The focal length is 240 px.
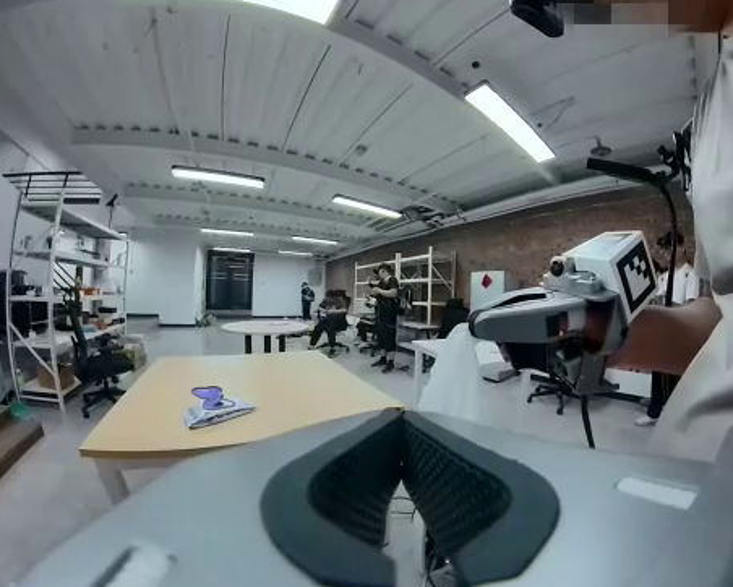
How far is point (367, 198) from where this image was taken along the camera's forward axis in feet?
14.824

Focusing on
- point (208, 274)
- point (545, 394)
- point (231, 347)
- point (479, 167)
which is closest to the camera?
point (545, 394)

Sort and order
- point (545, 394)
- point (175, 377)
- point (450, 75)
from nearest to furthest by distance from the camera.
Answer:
point (175, 377)
point (450, 75)
point (545, 394)

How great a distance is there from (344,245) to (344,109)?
4.197m

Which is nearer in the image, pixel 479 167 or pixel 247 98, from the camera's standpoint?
pixel 247 98

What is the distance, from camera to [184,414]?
0.705 m

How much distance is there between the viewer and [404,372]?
365.4cm

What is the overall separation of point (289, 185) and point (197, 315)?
183.41 inches

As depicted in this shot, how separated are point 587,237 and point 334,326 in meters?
4.272

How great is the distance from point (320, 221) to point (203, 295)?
13.003ft

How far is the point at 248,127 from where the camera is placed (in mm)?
2333

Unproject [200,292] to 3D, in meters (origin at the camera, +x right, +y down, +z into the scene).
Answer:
(-4.573, -0.021, 6.187)

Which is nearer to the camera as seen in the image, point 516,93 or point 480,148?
point 516,93

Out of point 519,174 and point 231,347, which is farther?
point 231,347

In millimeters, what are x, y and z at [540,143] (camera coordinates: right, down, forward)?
(1530, -1370, 1666)

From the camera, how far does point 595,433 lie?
149.4cm

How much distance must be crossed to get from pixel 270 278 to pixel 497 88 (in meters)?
6.141

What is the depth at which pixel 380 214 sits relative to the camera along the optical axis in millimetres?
5393

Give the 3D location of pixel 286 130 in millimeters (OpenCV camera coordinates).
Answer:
(-937, -1820, 2430)

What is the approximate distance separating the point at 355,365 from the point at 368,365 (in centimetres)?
21.6

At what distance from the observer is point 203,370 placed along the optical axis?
3.795ft

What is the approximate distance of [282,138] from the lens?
259.1 cm

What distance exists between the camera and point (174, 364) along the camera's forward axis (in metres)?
1.192
